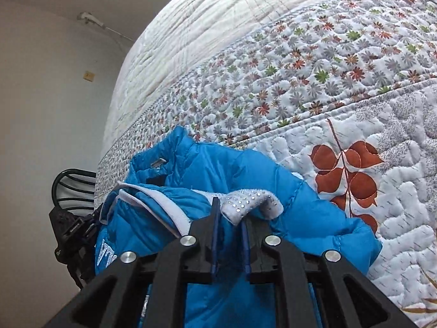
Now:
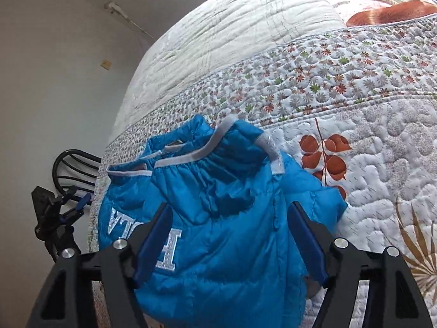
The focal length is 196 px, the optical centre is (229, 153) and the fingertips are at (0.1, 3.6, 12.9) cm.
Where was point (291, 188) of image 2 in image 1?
[307, 230]
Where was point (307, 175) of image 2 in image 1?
[326, 206]
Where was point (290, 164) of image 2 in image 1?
[301, 191]
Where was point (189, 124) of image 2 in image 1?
[169, 138]
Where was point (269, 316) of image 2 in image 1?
out of view
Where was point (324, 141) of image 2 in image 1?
[344, 153]
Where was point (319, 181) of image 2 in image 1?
[343, 213]
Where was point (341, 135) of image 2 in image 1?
[367, 142]
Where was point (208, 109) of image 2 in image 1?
[189, 116]
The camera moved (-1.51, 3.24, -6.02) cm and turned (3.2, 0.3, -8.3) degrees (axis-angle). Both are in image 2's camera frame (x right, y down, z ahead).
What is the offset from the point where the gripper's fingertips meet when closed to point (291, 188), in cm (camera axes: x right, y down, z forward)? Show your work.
Same point in image 1: (307, 230)
Lens distortion: too large to triangulate
Depth ≈ 16.9 cm
Right of the camera ≈ 5.6 cm
Down from the camera ≈ 3.2 cm
From the fingertips = (right, down, depth) - fingertips = (5.6, 3.2, 16.9) - (0.1, 3.6, 12.9) = (5.5, -0.4, 4.0) cm
Between the fingers? no
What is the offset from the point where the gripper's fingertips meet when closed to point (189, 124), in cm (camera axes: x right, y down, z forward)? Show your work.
Same point in image 1: (169, 138)
Lens distortion: small
With the camera's turn undone = (169, 138) rotated by (-3.2, -0.3, 8.3) degrees = (170, 140)
Parallax in x = 170 - 189 = -19 px
Pixels from centre = 170 - 229 = -59 px
Depth = (focal length · move right - pixels from centre · move ahead) / parallax = (196 · (-1.51) - (-59) · (-6.02)) / (-19) = (-295.96 - 355.18) / (-19) = -651.14 / (-19) = 34.3 cm
Right of the camera ≈ -7.2 cm
Down from the camera ≈ -5.2 cm
From the fingertips = (right, down, depth) - fingertips = (-7.2, -5.2, 34.3) - (0.1, 3.6, 12.9) = (-7.3, -8.8, 21.4) cm
Between the fingers? no
